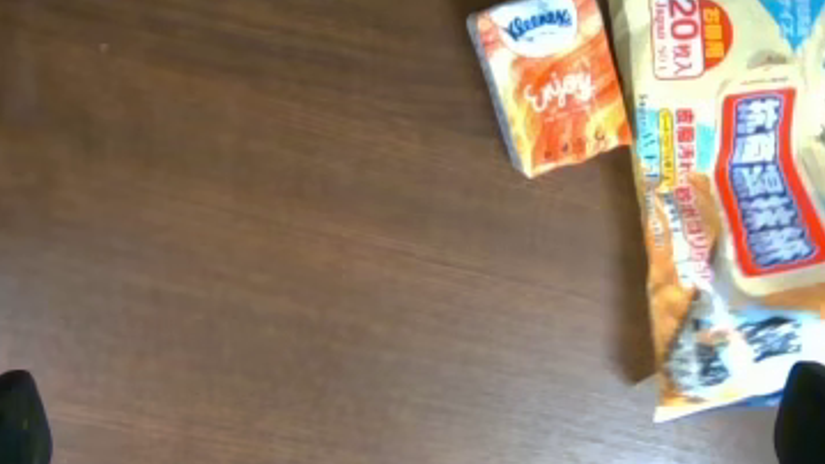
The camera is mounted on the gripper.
[request] Estimate the distance between the fingertips and the packet at (750,19). Give it in inches. Roughly is fine. Format: JSON
[reply] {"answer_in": 11}
[request] can u tell if the orange pack at (541,42) is left or right of gripper
Format: JSON
[reply] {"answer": "right"}
[request] Determine the axial distance between the fingertips and the orange pack at (541,42). Give it in inches. Roughly is fine. Format: JSON
[reply] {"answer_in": 9}
